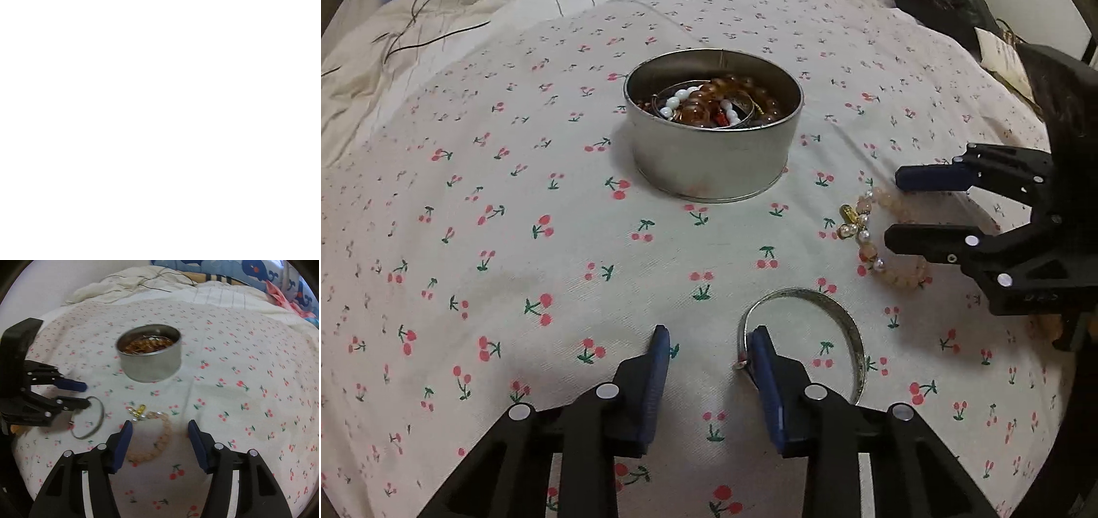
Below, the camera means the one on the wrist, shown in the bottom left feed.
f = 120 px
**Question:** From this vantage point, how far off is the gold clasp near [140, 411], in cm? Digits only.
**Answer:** 14.3

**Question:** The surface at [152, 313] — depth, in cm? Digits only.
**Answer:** 31.2

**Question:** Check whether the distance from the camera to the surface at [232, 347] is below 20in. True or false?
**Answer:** True

